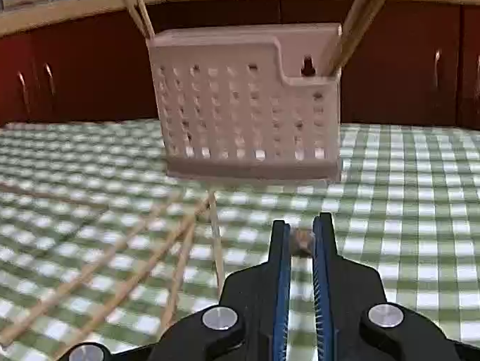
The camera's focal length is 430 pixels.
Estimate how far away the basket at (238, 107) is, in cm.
43.0
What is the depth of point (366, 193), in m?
0.407
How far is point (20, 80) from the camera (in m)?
0.744
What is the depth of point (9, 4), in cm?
109.0
